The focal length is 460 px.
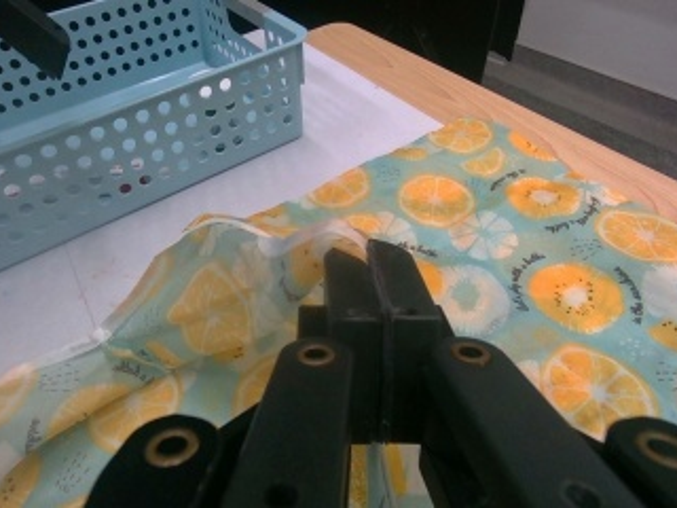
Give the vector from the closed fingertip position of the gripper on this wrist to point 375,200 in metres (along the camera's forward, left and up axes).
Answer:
(0.204, -0.020, 0.043)

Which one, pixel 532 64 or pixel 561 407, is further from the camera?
pixel 532 64

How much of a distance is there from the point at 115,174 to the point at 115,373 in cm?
14.6

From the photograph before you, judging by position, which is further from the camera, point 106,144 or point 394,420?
point 106,144

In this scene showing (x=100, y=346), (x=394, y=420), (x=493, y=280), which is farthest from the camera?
(x=493, y=280)

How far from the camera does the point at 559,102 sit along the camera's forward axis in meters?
1.561

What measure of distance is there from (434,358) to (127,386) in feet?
0.670

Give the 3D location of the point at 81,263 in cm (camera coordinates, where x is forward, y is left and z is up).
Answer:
(30.3, 17.4, -0.6)

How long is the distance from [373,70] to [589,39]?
1.369 meters

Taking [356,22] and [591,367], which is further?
[356,22]

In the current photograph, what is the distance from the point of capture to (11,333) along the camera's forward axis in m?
0.267

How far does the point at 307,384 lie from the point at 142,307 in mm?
171

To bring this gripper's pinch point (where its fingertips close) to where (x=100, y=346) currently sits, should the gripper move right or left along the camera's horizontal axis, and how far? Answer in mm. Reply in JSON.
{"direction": "left", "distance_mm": 120}

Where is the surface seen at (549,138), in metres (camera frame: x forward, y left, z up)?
(0.395, -0.178, 0.098)

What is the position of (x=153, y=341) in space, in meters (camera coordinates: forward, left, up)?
(0.218, 0.089, -0.042)

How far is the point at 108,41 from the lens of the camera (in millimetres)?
429

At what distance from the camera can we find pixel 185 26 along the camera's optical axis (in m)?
0.460

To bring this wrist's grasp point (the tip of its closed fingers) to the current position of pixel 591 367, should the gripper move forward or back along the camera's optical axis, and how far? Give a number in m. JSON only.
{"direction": "forward", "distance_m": 0.117}

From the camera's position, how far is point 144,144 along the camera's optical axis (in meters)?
0.303

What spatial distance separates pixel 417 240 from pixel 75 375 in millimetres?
204

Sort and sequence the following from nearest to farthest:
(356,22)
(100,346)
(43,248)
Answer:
(100,346) < (43,248) < (356,22)

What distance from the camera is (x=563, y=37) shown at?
5.157 feet

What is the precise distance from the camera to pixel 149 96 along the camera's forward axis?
284mm

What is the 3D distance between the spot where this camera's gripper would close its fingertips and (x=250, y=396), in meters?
0.141

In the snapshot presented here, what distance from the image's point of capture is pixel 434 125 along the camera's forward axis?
38.7 centimetres

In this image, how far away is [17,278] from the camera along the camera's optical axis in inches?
11.69

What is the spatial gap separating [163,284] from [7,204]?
0.484ft
